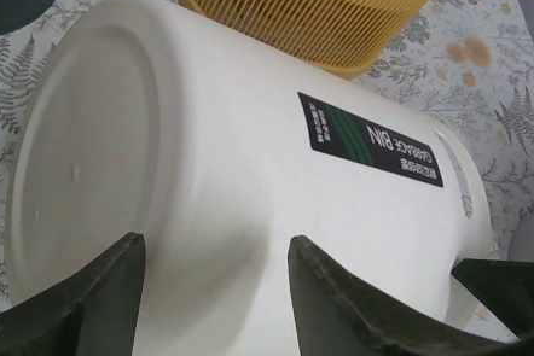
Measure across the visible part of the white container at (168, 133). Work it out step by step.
Physical size ≈ 26.8 cm
Opposite edges: (25, 129), (464, 323)
Size in pixels = sqrt((464 - 25)^2 + (323 - 129)^2) = 480 px
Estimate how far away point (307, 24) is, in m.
0.43
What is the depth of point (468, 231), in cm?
27.2
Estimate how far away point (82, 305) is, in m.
0.09
